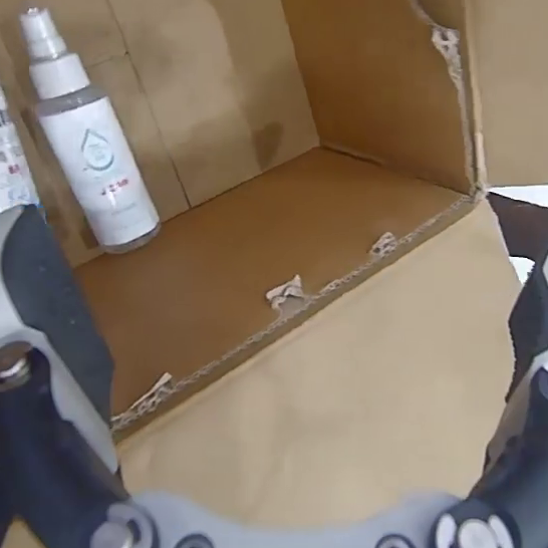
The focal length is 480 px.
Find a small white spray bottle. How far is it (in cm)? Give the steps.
Pixel: (79, 121)
Edges: (27, 11), (138, 246)
Span in pixels = sqrt((138 - 27)^2 + (246 - 11)^2) = 260 px
Real span ≈ 14.3 cm
Depth = focal length * real span / span in pixels = 480 * 14.3 / 260 = 26.4 cm
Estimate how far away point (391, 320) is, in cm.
23.2
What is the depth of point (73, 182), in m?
0.278
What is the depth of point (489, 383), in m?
0.252
